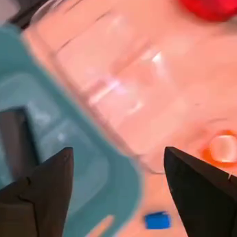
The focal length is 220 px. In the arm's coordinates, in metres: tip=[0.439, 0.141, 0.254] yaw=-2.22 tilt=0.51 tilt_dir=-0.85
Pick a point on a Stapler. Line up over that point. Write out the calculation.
Stapler: at (16, 139)
Going straight down, the gripper lands at: (87, 151)
Offset right in the image ≈ -0.098 m
Offset up in the image ≈ 0.016 m
Image right, in the arm's axes = (cos(yaw), sin(yaw)) = (cos(-2.22), sin(-2.22)) = (-0.605, -0.797)
Image up, in the arm's axes = (-sin(yaw), cos(yaw)) = (0.797, -0.605)
Move = offset right * image right + offset up * image up = -0.098 * (-0.605, -0.797) + 0.016 * (0.797, -0.605) = (0.072, 0.068) m
Target = tip + move = (0.439, 0.141) + (0.072, 0.068) = (0.511, 0.209) m
Distance to move = sqrt(0.072^2 + 0.068^2) = 0.099 m
Lined up before moving (within 0.02 m)? 0.099 >= 0.02, so no
